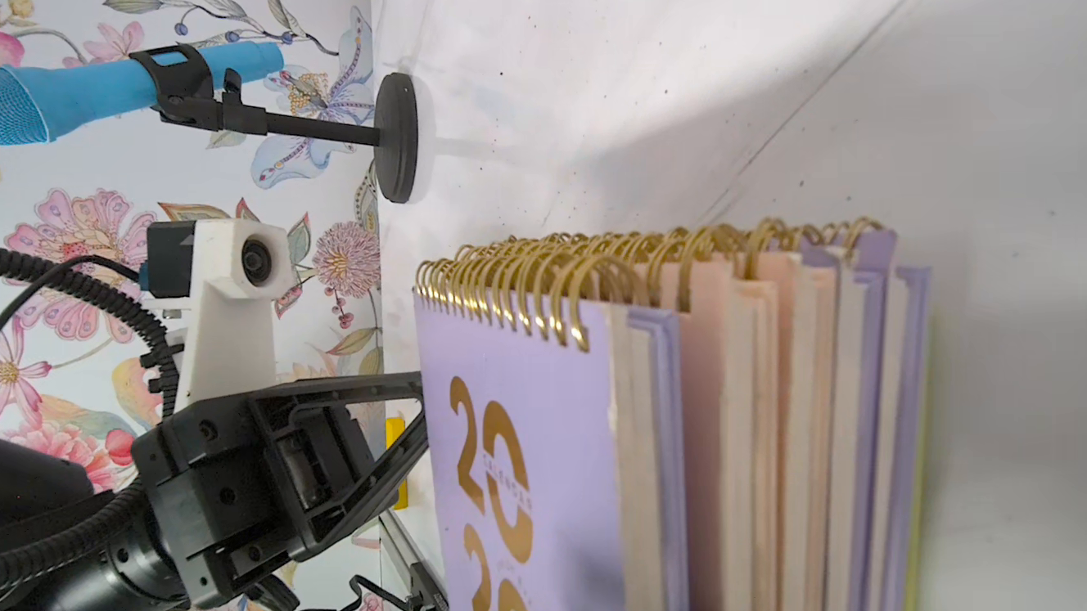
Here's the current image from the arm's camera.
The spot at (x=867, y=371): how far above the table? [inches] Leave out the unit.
1.3
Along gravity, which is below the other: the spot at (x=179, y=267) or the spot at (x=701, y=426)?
spot at (x=701, y=426)
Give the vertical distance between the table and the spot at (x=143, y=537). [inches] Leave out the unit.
6.9
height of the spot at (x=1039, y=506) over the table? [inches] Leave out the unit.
0.0
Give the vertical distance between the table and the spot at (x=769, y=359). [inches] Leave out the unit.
2.3
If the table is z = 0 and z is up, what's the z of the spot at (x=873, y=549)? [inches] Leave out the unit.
1.0
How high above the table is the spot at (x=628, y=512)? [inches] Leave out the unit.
3.5
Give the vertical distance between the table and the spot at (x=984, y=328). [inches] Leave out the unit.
0.0
